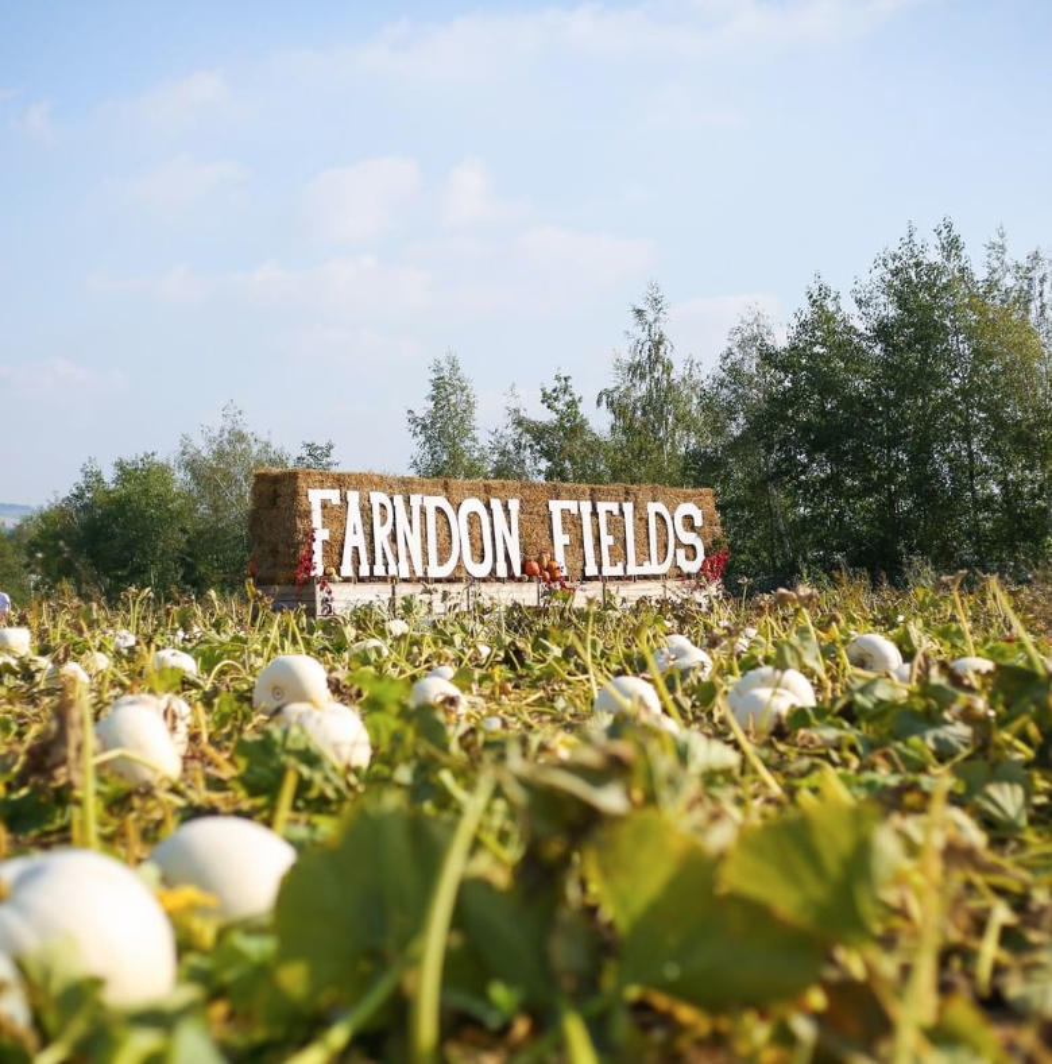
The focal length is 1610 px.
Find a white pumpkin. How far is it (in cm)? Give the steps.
Position in the image: (227, 863)
Opposite edges: (155, 847), (282, 877)
Span in the image = √((282 - 155)² + (877 - 847)²) = 130 px
Physical span ≈ 23.0 cm
Distance from the camera = focal length · physical span / span in the image = 1610 · 23.0 / 130 = 284.8 cm
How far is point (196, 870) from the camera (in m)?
2.837
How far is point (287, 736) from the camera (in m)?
2.962
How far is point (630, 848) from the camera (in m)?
2.764
